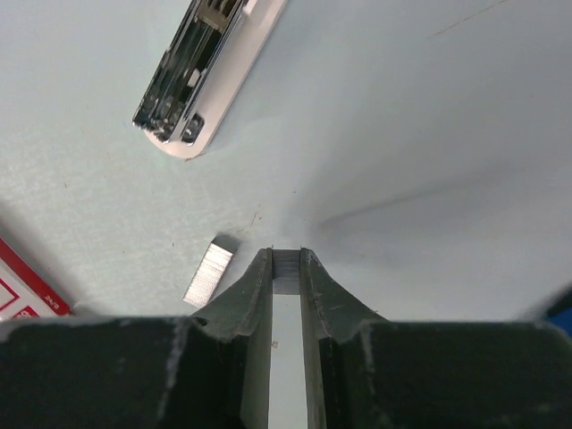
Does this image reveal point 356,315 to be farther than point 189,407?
Yes

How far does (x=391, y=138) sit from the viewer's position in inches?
5.93

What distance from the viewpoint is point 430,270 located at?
0.167m

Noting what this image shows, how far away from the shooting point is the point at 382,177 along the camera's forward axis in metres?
0.156

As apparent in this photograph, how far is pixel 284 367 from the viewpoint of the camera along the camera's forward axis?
19.0cm

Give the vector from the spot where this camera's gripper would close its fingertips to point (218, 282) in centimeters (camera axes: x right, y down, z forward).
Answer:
(-3.5, 1.6, 2.6)

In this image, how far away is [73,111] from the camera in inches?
6.18

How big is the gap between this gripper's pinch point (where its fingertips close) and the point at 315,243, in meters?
0.023

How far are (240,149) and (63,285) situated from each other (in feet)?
0.401

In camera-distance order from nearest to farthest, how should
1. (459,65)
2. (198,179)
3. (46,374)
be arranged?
(46,374), (459,65), (198,179)

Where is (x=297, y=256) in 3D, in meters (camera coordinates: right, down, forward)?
(0.003, 0.017, 0.149)

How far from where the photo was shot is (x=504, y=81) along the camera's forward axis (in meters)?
0.141

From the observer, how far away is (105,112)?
156mm

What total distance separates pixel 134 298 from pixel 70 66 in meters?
0.114

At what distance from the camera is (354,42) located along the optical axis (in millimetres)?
140

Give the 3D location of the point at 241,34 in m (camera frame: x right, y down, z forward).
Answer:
(-0.019, -0.071, 0.134)

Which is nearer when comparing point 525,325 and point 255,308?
point 525,325

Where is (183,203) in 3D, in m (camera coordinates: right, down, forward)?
(-0.051, -0.006, 0.166)

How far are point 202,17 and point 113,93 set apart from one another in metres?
0.062

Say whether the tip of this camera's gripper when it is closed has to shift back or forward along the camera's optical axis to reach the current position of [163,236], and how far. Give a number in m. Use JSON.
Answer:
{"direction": "forward", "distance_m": 0.023}

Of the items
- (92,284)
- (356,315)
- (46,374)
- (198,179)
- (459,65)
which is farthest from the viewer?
(92,284)

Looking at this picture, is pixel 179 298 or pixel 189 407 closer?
pixel 189 407

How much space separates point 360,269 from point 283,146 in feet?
0.228

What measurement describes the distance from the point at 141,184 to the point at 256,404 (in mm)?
125

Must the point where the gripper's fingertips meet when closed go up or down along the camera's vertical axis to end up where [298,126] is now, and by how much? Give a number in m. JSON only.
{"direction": "up", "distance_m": 0.056}

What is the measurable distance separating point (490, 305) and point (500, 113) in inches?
3.59

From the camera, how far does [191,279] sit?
0.178 metres
